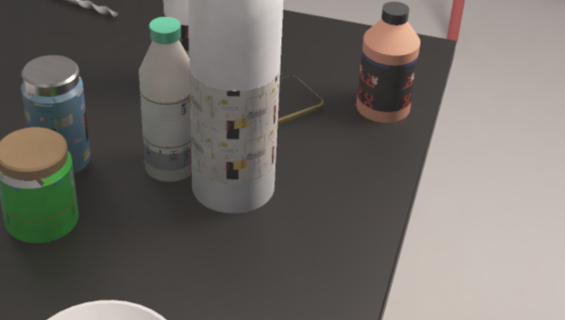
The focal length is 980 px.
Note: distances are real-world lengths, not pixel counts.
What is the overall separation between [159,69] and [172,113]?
0.051 metres

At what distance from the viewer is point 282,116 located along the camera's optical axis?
1.131 m

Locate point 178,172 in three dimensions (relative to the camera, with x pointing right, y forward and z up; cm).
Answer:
(-11.1, 104.1, -1.4)

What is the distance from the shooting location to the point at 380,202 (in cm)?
103.4

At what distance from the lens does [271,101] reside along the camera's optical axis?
945 millimetres

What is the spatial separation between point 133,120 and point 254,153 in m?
0.218

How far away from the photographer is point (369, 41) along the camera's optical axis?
109.8cm

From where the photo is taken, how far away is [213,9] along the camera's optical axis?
86.6 centimetres

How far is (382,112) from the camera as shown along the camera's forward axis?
1.135 metres

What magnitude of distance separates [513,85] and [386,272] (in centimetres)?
143.1

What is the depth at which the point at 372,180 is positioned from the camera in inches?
41.77

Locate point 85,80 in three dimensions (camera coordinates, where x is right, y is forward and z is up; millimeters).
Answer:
(-240, 1185, 97)

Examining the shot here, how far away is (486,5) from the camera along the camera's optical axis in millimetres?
2569

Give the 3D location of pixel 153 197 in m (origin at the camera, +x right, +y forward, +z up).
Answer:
(-0.135, 1.024, -0.040)

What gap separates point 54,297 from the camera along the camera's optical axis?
910 mm

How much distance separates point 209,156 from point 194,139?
0.025 meters
